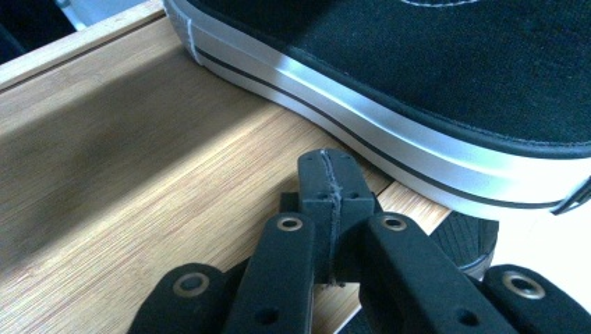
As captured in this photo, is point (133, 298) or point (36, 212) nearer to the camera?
point (133, 298)

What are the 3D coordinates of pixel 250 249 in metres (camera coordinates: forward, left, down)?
(0.105, 0.016, 0.029)

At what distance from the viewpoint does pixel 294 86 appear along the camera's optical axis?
0.410 ft

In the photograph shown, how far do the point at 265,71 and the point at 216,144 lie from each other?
0.125 feet

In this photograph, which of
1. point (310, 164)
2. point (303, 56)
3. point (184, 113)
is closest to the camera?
point (310, 164)

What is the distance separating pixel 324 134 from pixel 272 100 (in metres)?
0.03

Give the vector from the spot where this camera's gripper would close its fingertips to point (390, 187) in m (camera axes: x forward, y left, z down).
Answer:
(0.004, -0.028, 0.000)

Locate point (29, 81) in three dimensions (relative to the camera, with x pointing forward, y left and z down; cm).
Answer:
(17.4, 15.4, -5.0)

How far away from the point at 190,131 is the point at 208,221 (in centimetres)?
4.9

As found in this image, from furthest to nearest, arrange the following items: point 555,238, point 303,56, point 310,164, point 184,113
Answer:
point 555,238 → point 184,113 → point 303,56 → point 310,164

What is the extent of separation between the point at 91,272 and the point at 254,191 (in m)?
0.06

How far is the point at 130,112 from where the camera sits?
0.497ft

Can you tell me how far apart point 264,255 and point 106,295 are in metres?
0.07

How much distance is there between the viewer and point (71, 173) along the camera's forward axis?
0.13 m

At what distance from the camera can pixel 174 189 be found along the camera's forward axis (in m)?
0.12

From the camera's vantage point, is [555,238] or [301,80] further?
[555,238]

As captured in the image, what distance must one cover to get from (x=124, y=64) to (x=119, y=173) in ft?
0.26

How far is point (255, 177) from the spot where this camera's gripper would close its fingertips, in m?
0.03

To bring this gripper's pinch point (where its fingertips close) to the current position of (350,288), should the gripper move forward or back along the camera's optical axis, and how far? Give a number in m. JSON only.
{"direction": "back", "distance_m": 0.029}

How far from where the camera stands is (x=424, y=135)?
99mm

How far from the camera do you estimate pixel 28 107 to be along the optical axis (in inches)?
6.34

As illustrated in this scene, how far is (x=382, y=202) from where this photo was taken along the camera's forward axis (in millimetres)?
114

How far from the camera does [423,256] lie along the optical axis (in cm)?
5.9

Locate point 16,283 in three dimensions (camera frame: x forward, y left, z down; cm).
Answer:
(10.6, 9.9, 4.1)

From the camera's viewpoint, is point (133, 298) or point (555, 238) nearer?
point (133, 298)

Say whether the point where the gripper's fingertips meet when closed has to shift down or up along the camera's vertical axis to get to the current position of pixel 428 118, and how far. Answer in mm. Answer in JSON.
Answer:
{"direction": "up", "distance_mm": 23}

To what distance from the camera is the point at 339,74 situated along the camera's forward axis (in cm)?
11.0
